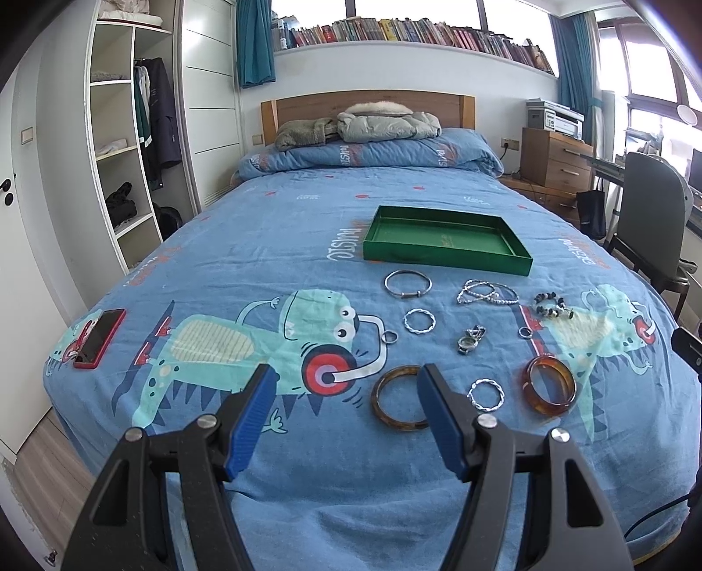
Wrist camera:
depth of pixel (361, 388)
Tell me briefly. Pixel (361, 388) is at a depth of 27.0 centimetres.
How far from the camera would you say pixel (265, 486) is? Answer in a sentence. Relative to the camera, pixel (265, 486) sits at a depth of 19.7 centimetres.
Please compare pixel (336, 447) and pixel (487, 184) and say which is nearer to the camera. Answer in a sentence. The nearer to the camera, of pixel (336, 447) and pixel (487, 184), is pixel (336, 447).
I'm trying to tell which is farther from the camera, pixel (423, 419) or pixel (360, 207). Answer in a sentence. Of pixel (423, 419) and pixel (360, 207), the more distant from the viewpoint is pixel (360, 207).
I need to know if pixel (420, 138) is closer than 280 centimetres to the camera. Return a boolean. True
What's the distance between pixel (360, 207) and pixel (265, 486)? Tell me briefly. The 3D distance between pixel (360, 207) and pixel (265, 486) comes to 67.3 centimetres.
